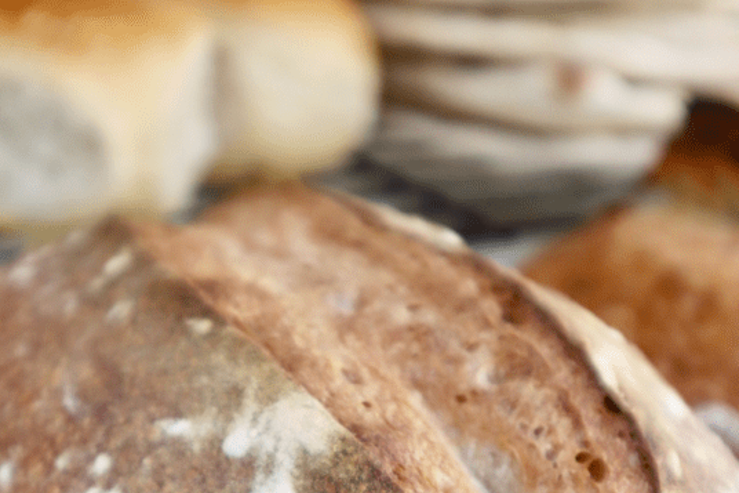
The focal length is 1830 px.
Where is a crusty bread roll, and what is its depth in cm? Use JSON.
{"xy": [283, 58], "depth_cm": 65.8}
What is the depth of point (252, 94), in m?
0.668
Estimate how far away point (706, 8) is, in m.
0.652
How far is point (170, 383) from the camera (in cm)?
42.9
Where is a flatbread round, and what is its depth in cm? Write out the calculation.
Pixel: (537, 95)
Opposite edges: (385, 79), (685, 109)
Size in pixels = √((685 − 385)² + (109 − 79)²) = 301 px
True size ≈ 10.8 cm
Depth = focal length × true size / size in pixels = 1830 × 10.8 / 301 = 65.7 cm
